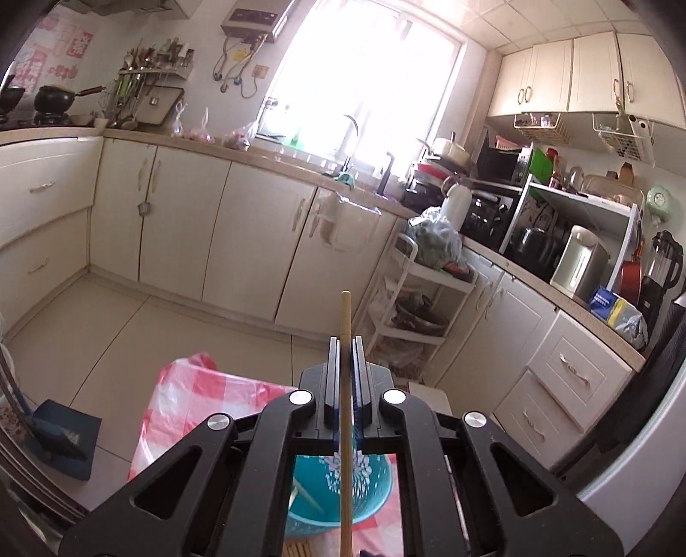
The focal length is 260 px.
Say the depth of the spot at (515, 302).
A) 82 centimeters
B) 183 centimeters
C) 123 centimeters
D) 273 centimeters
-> A) 82 centimeters
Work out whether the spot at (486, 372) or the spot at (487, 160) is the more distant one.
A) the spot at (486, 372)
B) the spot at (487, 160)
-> B) the spot at (487, 160)
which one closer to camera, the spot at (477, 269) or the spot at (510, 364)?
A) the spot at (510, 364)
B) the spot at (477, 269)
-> A) the spot at (510, 364)
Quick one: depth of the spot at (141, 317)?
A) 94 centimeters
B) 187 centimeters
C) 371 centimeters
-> A) 94 centimeters
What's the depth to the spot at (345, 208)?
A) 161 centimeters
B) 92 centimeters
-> B) 92 centimeters
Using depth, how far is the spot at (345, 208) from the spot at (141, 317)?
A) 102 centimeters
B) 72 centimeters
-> A) 102 centimeters
